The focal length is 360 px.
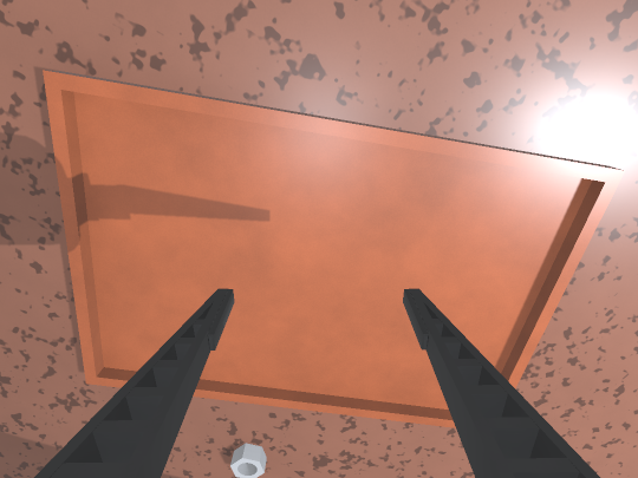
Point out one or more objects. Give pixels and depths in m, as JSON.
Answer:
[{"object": "nut", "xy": [248, 456], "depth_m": 0.302}, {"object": "tray", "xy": [306, 243], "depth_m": 0.230}]

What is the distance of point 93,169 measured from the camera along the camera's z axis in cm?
21.3

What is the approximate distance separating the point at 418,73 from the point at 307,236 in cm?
11.3

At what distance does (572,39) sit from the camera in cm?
18.2

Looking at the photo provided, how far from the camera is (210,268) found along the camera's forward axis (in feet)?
0.783

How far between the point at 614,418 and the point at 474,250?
21.3 centimetres

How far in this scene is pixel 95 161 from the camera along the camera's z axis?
0.211m

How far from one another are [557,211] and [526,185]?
0.028 metres

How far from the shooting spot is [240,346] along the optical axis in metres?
0.265

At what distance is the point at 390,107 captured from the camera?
0.650 feet

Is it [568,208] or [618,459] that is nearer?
[568,208]

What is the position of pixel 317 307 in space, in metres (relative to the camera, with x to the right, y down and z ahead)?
(-0.001, 0.048, 0.250)

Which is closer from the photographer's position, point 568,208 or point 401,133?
point 401,133

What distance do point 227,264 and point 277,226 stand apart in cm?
4.4

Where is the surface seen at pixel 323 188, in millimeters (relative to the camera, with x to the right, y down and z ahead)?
(2, -31, 215)

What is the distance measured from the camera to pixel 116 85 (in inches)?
7.27

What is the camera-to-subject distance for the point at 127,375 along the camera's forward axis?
0.890 ft
